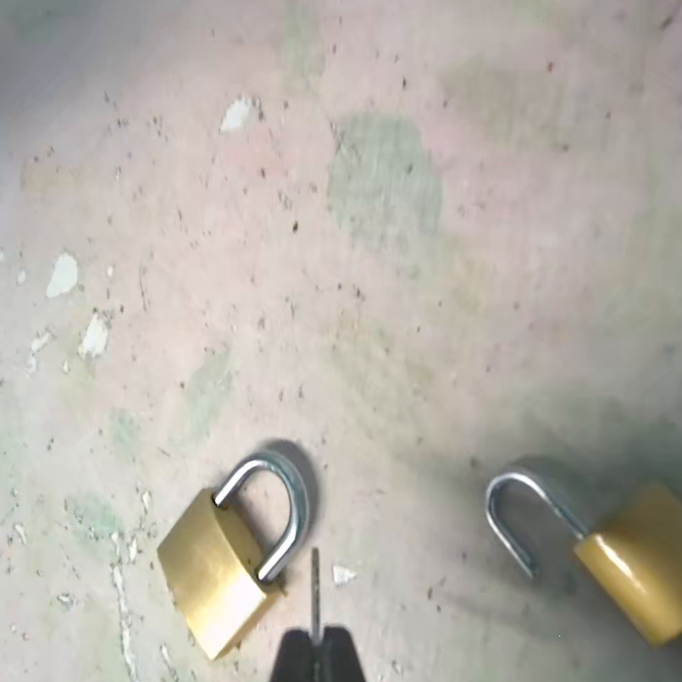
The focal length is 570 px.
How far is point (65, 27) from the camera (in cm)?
26.2
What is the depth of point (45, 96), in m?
0.264
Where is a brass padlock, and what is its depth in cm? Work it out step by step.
Position in the image: (220, 573)
Edge pixels: (182, 612), (297, 469)
Size in the image = √((297 − 182)² + (612 − 469)²) = 184 px
Actual size ≈ 5.2 cm
Distance = focal length × actual size / size in the image = 570 × 5.2 / 184 = 16.1 cm
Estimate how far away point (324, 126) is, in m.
0.169
